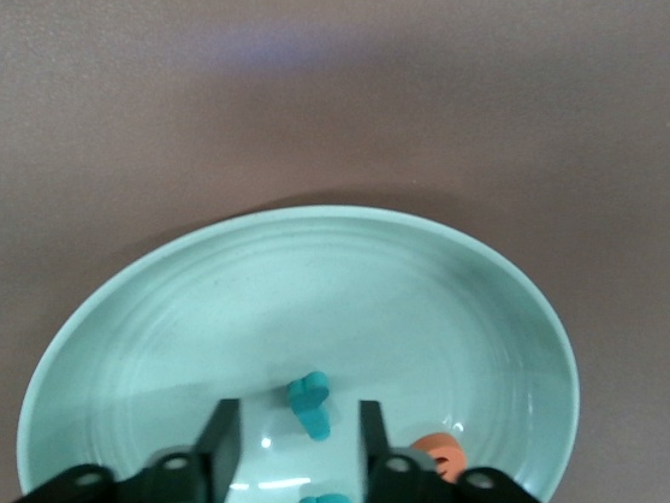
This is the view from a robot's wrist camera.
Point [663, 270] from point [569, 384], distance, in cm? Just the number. 6.3
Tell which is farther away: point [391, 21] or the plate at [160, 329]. plate at [160, 329]
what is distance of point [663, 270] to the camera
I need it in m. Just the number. 0.184
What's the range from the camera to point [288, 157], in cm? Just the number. 14.9
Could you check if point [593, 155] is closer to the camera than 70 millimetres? nope
